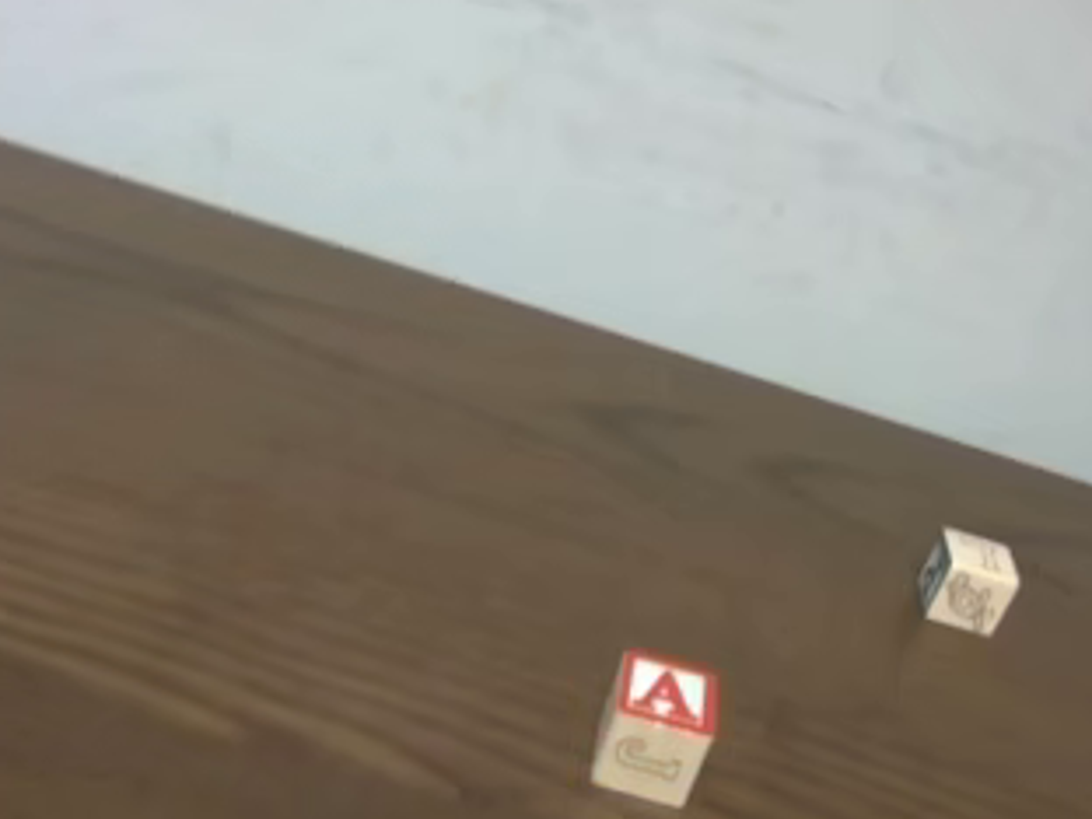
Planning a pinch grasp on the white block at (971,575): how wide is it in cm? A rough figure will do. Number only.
4
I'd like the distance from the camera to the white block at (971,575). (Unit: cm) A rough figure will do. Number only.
46
